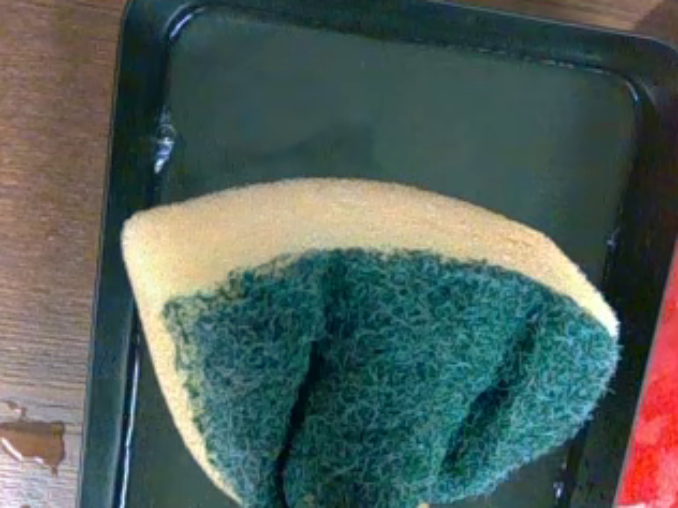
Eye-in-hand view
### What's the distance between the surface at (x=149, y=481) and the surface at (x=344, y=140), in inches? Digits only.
6.1

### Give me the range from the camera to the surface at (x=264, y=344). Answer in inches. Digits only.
3.0

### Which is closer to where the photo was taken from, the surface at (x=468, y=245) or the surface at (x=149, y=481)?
surface at (x=468, y=245)

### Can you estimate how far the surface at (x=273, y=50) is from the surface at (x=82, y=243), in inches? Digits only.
4.0

